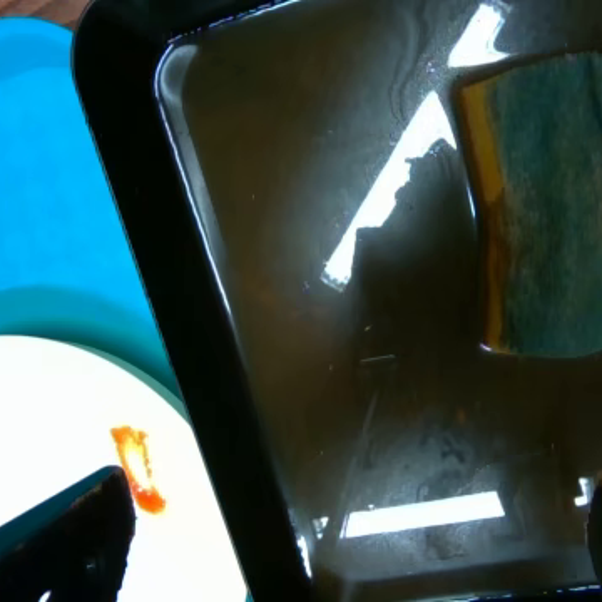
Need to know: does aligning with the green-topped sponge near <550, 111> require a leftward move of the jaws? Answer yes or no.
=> No.
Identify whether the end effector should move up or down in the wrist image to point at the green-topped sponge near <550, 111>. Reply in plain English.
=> Looks like up.
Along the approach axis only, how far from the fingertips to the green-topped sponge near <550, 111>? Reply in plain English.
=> Around 4.0 inches forward.
